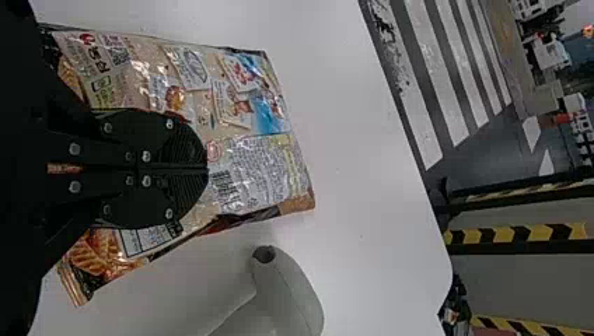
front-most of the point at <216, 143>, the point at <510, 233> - The point at <216, 143>
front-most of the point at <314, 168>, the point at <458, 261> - The point at <314, 168>
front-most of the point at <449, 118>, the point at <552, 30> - The point at <449, 118>
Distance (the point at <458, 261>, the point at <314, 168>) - 2.2 m
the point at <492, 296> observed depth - 2.0 m
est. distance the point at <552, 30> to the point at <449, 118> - 7.0 m
